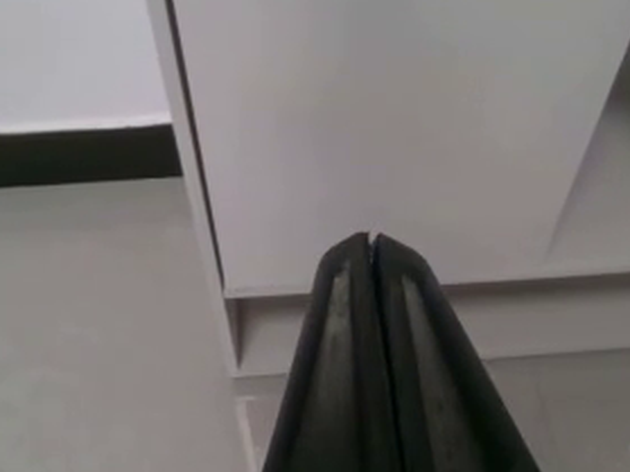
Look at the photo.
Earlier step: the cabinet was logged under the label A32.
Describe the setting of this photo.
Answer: It is an indoor space with a pale, smooth floor and a white wall with a dark baseboard.
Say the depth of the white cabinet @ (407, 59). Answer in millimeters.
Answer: 345 millimetres
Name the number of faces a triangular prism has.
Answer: A triangular prism has five faces.
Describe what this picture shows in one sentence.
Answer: A closed pair of dark gripper fingers points toward the lower part of a plain white cabinet that stands on a pale floor by a white wall with a dark baseboard.
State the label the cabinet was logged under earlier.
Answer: A32
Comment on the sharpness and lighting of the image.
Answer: The image is rather soft and low in detail, with dim, even lighting.
